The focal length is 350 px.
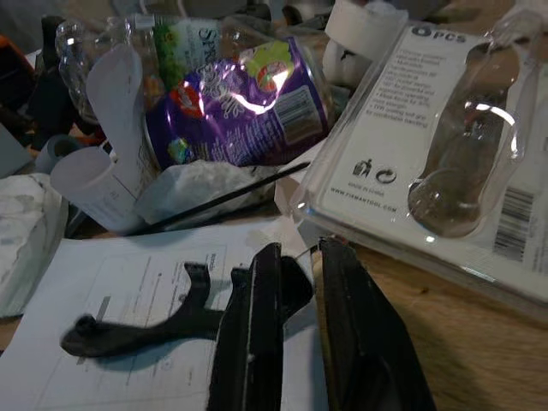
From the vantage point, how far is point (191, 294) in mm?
148

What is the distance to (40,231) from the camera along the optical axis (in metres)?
0.206

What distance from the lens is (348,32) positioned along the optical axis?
208 mm

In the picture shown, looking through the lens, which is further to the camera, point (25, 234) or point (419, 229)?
point (25, 234)

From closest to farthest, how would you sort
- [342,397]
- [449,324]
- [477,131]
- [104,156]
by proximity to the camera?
[342,397], [449,324], [477,131], [104,156]

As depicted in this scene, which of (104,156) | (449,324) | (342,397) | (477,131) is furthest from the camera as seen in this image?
(104,156)

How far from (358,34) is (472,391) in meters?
0.186

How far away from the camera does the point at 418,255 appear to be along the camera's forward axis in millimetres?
117

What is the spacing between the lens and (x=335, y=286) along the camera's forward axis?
8.4 cm

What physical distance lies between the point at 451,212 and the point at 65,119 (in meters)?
0.297

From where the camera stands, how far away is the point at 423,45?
0.597 feet

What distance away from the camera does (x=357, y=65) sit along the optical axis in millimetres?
202

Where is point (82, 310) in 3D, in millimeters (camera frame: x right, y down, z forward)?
(-88, 50, 159)

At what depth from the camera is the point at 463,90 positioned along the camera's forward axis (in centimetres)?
16.0

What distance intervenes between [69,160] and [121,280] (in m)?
0.074

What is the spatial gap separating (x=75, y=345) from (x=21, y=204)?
12.4 cm

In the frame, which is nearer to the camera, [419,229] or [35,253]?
[419,229]

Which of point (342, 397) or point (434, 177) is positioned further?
point (434, 177)

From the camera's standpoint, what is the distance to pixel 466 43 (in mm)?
177

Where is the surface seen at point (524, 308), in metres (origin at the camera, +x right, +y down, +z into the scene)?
(0.076, 0.033, 0.105)

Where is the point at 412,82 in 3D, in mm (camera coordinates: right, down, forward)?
(68, -58, 170)

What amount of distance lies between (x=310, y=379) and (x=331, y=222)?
0.178 feet

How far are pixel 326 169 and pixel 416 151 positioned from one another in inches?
1.47
